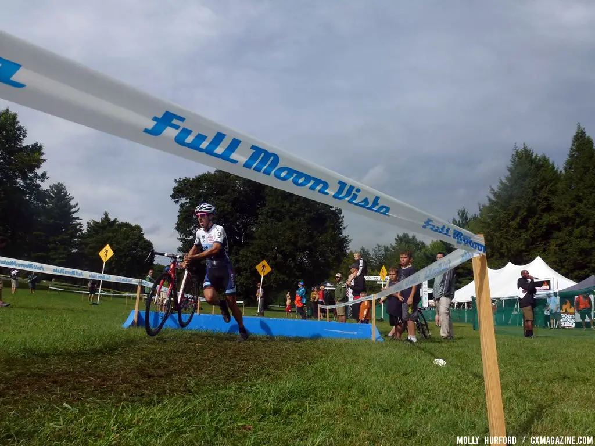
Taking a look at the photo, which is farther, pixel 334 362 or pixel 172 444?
pixel 334 362

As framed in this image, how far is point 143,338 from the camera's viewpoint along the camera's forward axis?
20.5ft

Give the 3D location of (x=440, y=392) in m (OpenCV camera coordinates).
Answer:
(1.37, 1.63, 4.01)

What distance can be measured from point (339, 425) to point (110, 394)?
5.95 ft

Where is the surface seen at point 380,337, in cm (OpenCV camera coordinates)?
(172, 237, 862)

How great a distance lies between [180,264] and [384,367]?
141 inches

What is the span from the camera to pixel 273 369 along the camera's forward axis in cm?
466

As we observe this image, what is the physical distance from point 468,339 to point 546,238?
173 ft

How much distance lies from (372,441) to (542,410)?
183 centimetres

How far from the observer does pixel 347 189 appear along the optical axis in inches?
108

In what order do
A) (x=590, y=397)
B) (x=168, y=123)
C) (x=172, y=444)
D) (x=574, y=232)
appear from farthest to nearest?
(x=574, y=232) → (x=590, y=397) → (x=172, y=444) → (x=168, y=123)

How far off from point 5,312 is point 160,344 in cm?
674

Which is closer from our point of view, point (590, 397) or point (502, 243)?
point (590, 397)

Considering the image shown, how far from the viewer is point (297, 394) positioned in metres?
3.63

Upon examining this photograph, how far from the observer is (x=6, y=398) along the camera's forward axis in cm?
300

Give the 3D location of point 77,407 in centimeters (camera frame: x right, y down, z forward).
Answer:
(-155, 130, 295)

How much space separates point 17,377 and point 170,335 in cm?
327

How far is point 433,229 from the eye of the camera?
10.4 ft

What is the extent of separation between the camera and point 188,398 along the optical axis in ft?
10.9

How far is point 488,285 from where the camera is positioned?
3.15 metres

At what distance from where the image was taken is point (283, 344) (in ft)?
22.2

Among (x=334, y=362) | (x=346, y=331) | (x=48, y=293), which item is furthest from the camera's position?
(x=48, y=293)

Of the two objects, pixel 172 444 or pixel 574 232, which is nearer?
pixel 172 444
